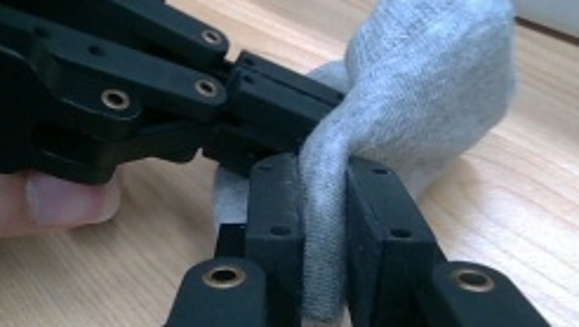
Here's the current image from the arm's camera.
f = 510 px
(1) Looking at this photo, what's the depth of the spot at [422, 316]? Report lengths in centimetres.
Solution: approximately 6.8 centimeters
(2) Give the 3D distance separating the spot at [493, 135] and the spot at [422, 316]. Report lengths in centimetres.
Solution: approximately 10.5 centimeters
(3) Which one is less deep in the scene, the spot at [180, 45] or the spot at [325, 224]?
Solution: the spot at [325, 224]
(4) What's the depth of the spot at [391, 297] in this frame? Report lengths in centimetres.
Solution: approximately 7.1 centimeters
